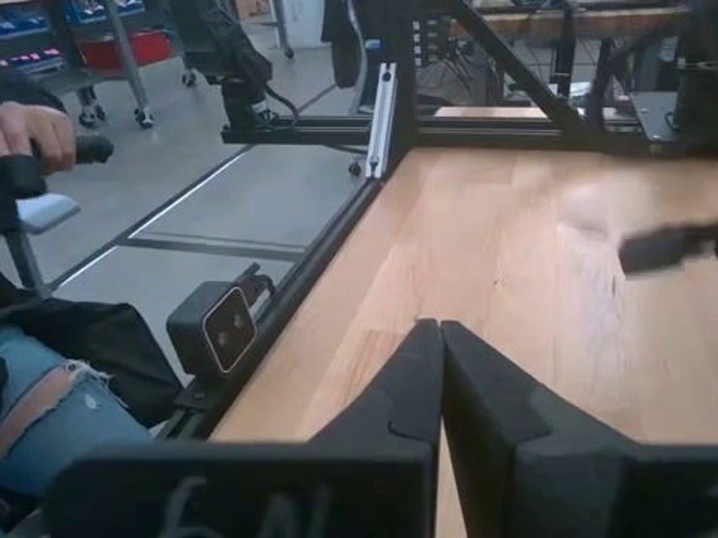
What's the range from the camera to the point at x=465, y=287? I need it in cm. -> That's 37.7 centimeters.
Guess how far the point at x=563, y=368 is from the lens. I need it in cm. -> Approximately 29.4 centimeters.
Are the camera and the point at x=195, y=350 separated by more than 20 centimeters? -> yes
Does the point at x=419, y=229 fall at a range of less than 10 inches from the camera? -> no
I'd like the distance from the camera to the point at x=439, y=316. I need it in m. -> About 0.353 meters from the camera.
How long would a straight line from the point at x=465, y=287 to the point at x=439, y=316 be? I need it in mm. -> Just about 41 millimeters.
